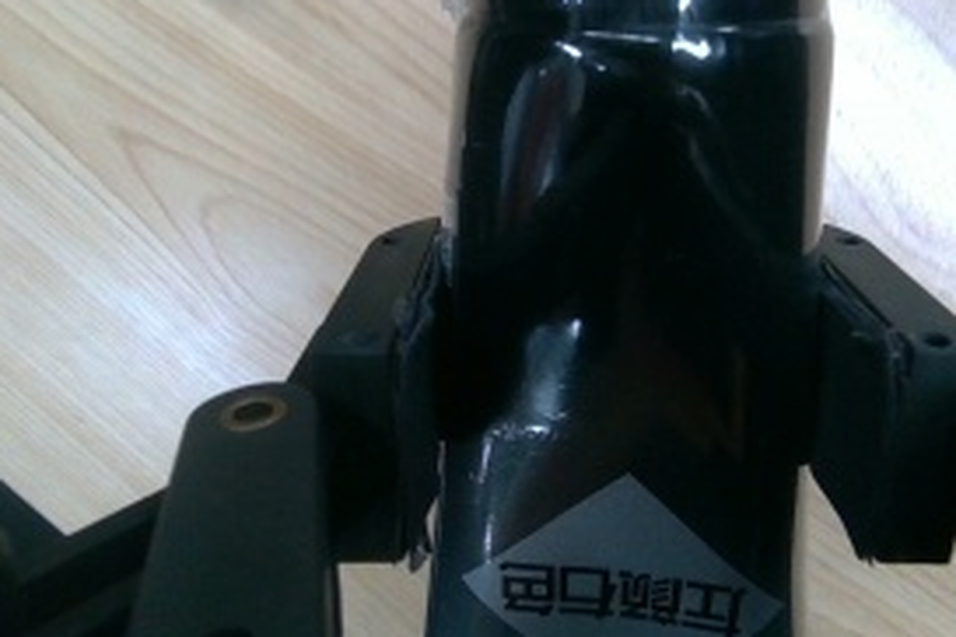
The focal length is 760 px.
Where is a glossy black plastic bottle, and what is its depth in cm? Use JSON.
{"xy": [628, 302], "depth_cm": 7.5}
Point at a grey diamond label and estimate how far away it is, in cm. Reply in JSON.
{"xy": [614, 582], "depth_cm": 7.8}
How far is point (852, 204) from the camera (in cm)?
17.5
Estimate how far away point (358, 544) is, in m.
0.073
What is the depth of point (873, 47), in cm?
17.1
